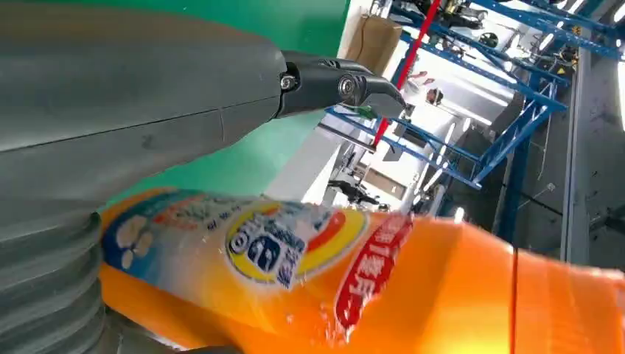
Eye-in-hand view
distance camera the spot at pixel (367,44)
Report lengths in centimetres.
104.6 centimetres
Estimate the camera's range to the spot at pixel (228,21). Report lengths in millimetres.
459 millimetres
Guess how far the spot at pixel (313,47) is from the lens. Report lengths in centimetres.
78.6 centimetres
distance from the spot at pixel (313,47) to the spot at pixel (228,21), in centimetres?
36.2 centimetres
